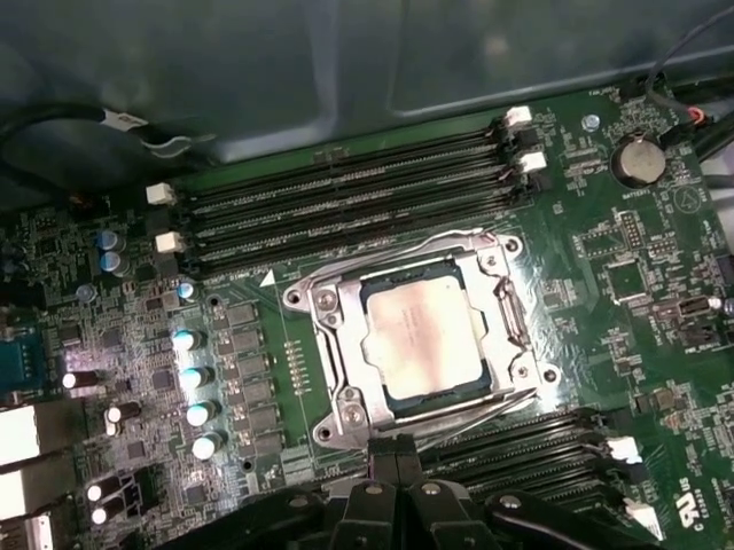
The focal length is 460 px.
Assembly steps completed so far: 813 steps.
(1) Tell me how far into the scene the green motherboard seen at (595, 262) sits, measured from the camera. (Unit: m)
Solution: About 0.195 m
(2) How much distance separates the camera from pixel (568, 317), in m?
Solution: About 0.190 m
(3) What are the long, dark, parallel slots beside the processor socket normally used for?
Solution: Holding memory modules
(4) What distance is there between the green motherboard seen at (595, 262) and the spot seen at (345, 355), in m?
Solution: About 0.114 m
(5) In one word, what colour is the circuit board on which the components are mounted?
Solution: Green
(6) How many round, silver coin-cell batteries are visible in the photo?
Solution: There is one round, silver coin-cell battery visible.
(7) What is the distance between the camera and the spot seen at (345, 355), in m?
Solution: About 0.179 m
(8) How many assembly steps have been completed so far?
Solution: 813 steps
